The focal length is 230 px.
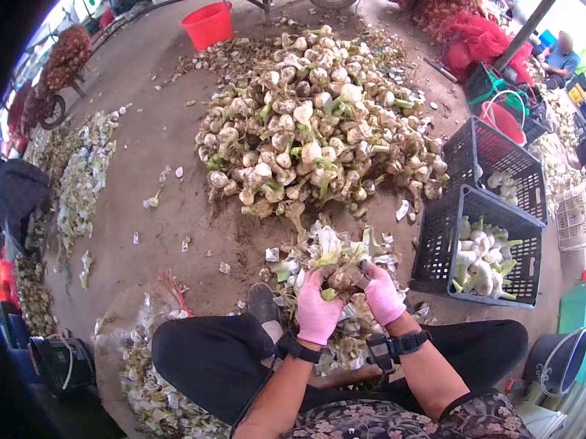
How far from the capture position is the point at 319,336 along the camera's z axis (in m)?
0.331

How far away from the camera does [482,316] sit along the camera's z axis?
57.0 centimetres

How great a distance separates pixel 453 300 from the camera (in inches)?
23.19

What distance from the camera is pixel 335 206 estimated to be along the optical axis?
70.3 cm

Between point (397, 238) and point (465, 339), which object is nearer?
point (465, 339)

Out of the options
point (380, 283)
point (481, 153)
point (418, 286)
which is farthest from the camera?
point (481, 153)

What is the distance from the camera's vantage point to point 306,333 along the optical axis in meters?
0.338

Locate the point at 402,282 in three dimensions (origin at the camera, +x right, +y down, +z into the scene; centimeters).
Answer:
(34.3, 20.4, 63.3)

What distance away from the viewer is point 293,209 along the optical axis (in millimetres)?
666

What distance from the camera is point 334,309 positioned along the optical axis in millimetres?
342

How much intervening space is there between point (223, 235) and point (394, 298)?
56.3cm

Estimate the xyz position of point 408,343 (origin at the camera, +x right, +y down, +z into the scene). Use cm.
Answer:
(17.7, 20.2, 28.5)

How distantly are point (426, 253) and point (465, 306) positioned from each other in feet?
0.955

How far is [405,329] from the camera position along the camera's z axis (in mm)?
297

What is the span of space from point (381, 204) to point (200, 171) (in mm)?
659

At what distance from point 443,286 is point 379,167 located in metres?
0.433

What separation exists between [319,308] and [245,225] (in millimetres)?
443

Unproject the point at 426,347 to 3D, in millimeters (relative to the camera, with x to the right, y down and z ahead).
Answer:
(210, 215, 277)

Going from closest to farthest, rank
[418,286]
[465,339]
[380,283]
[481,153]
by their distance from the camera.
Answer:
[380,283]
[465,339]
[418,286]
[481,153]

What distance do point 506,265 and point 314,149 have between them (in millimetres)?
723

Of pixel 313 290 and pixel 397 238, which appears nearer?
pixel 313 290

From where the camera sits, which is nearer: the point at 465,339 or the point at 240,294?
the point at 465,339

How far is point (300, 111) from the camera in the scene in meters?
0.561
